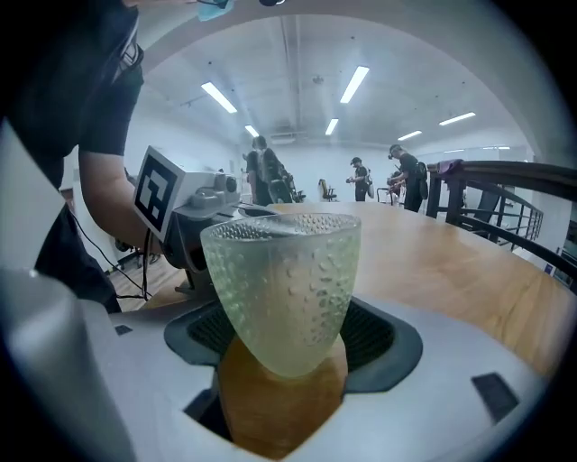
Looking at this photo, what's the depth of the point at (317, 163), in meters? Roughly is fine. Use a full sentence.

The distance from the camera to the point at (317, 163) is 5.37 m.

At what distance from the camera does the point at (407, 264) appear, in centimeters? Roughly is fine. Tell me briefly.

The point at (407, 264) sits 20 cm from the camera.

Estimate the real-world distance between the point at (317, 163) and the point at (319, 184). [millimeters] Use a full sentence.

The direct distance between the point at (317, 163) and the point at (319, 184) works out to 888 mm.

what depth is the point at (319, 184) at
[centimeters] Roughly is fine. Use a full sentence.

Seen from the camera, the point at (319, 184) lies at a depth of 563 cm.

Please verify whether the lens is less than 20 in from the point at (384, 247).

Yes.

